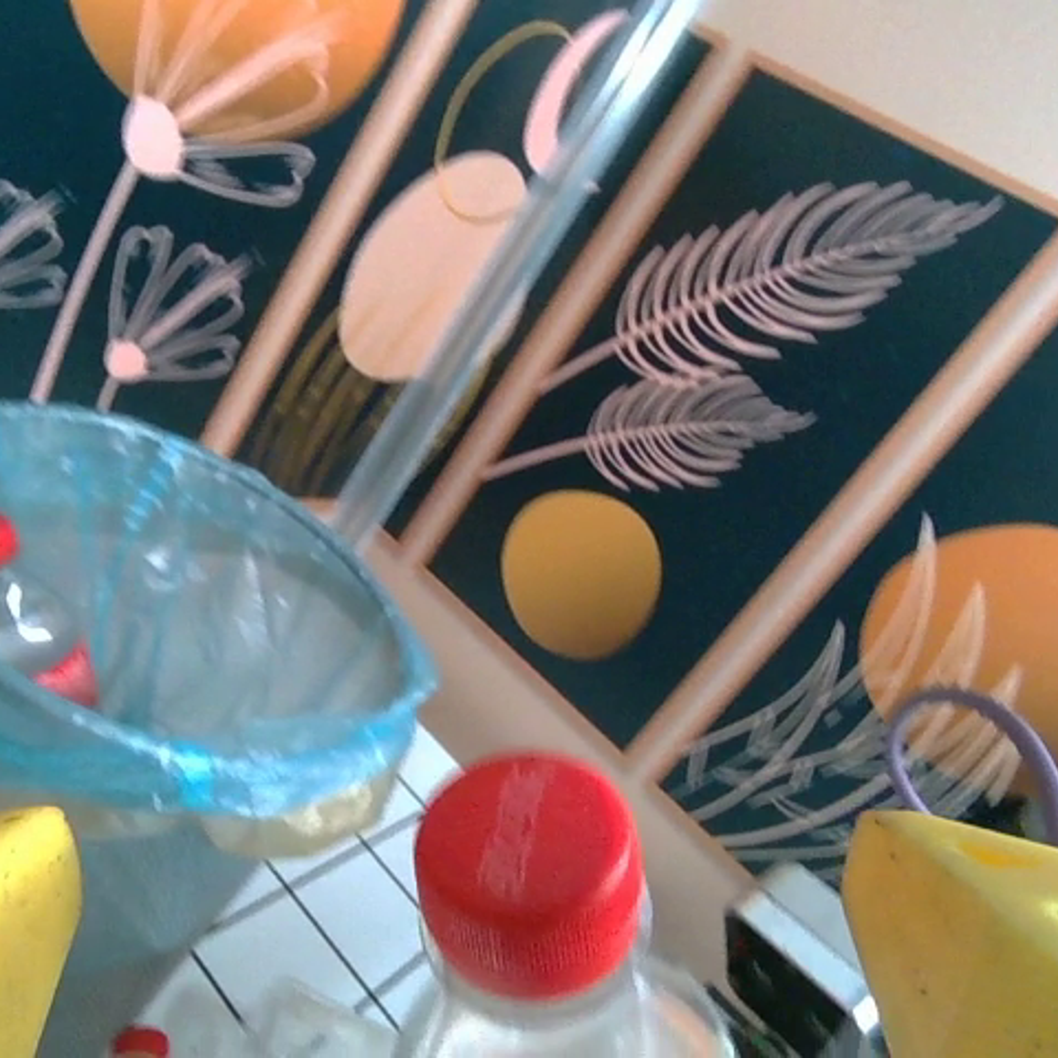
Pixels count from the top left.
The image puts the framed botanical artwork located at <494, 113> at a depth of 0.785 m.
